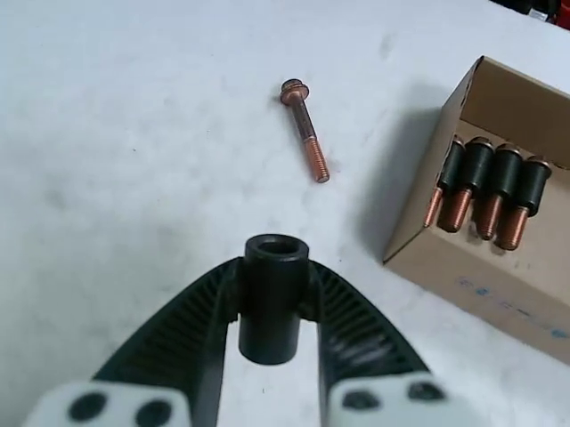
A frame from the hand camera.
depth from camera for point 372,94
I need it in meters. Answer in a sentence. The distance between the lens and point 372,94 is 0.293 meters.
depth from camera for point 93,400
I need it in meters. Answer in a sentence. The distance between the lens and point 93,400 is 0.072 meters.
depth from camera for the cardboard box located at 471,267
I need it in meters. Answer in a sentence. The distance between the lens and the cardboard box located at 471,267 is 0.193 meters.
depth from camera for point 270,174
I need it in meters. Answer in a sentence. The distance between the lens and point 270,174 is 0.246 meters.
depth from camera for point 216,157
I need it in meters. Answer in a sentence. The distance between the lens and point 216,157 is 0.246 meters.
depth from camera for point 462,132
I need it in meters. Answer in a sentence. The distance between the lens and point 462,132 is 0.285 meters.
